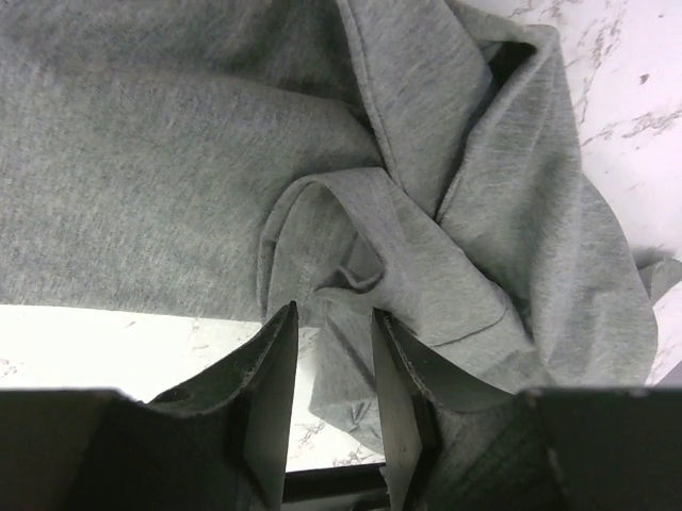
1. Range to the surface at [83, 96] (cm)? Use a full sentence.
In this image, the depth of the surface at [83, 96] is roughly 9.9 centimetres.
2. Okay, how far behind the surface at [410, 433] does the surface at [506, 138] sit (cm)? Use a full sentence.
How much farther the surface at [506, 138] is than the surface at [410, 433] from the camera: 7.2 centimetres.
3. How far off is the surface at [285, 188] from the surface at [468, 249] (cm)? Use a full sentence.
The Euclidean distance from the surface at [468, 249] to the surface at [285, 188] measures 9.7 centimetres.
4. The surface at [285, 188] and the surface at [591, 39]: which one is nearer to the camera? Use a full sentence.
In the depth comparison of the surface at [285, 188] and the surface at [591, 39], the closer one is the surface at [285, 188].
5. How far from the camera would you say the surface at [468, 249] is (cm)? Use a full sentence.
In camera coordinates, the surface at [468, 249] has a depth of 19.7 centimetres.
